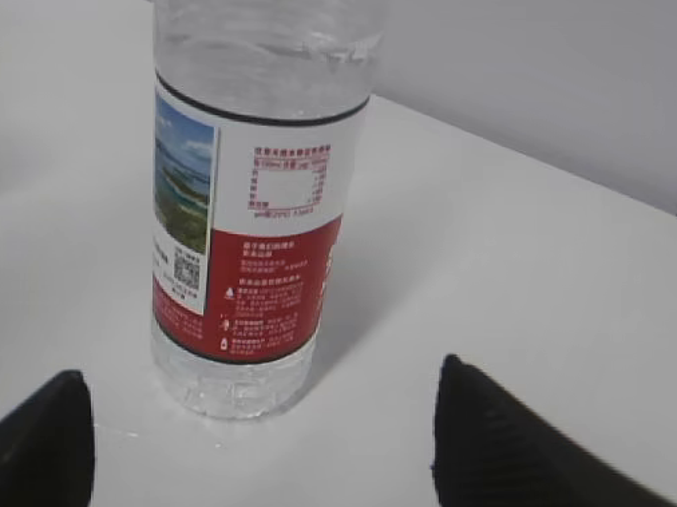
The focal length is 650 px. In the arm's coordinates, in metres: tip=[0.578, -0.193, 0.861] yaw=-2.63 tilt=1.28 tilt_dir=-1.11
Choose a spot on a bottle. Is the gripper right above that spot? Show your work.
Bottle: at (257, 205)
Spot straight below the gripper: below the image
Gap right in the image ~ 0.001 m
Gap up in the image ~ 0.077 m
Image right, in the arm's axes = (cos(yaw), sin(yaw)) = (cos(-2.63), sin(-2.63)) = (-0.872, -0.490)
Image up, in the arm's axes = (-sin(yaw), cos(yaw)) = (0.490, -0.872)
Move = gap right * image right + gap up * image up = 0.001 * (-0.872, -0.490) + 0.077 * (0.490, -0.872) = (0.037, -0.068) m
Target = tip + move = (0.578, -0.193) + (0.037, -0.068) = (0.615, -0.261) m
Length of the move = sqrt(0.037**2 + (-0.068)**2) = 0.077 m
Lined up (within 0.02 m)? 0.077 >= 0.02, so no
